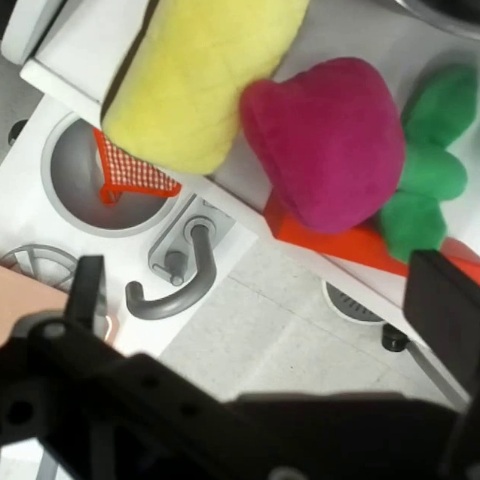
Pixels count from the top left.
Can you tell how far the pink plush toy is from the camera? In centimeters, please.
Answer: I'd estimate 17.8 centimeters.
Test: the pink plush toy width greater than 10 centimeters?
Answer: No.
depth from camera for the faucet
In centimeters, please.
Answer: It's 53.0 centimeters away.
